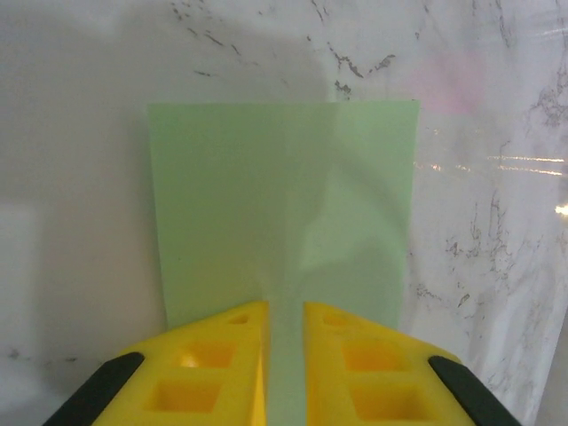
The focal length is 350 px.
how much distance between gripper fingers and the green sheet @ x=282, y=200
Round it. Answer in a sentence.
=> The separation between the fingertips and the green sheet @ x=282, y=200 measures 3 cm.
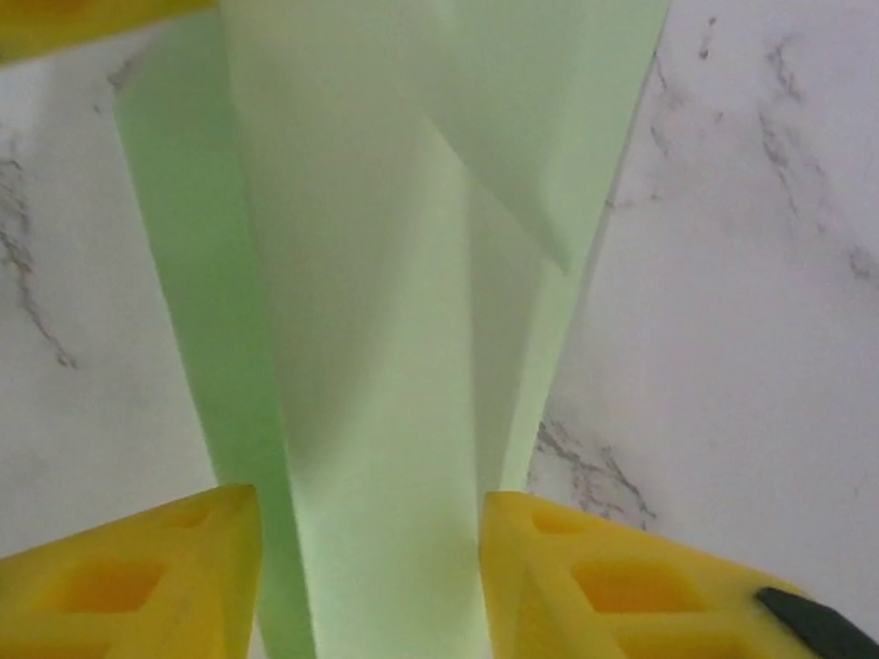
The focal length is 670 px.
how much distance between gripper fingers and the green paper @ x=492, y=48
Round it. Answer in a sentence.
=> The separation between the fingertips and the green paper @ x=492, y=48 measures 10 cm.
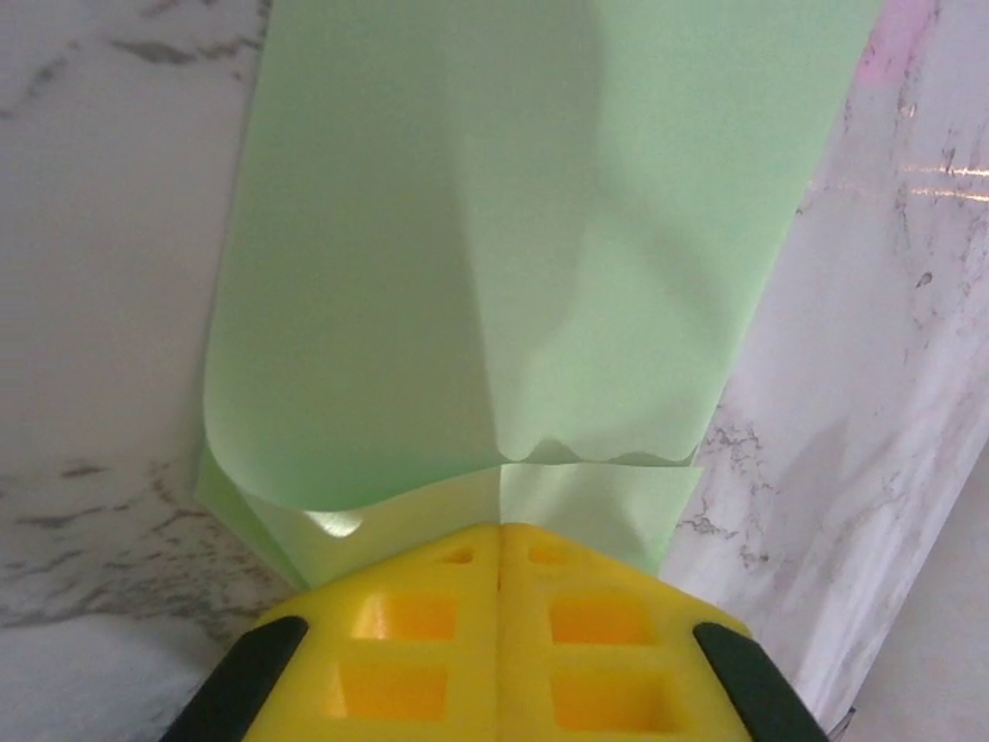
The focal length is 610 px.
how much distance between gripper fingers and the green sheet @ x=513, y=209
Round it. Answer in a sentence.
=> The separation between the fingertips and the green sheet @ x=513, y=209 measures 5 cm.
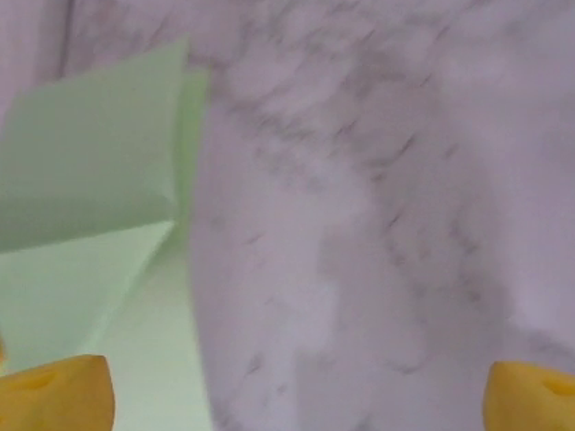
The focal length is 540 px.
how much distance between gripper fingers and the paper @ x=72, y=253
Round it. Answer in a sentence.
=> The separation between the fingertips and the paper @ x=72, y=253 measures 12 cm.
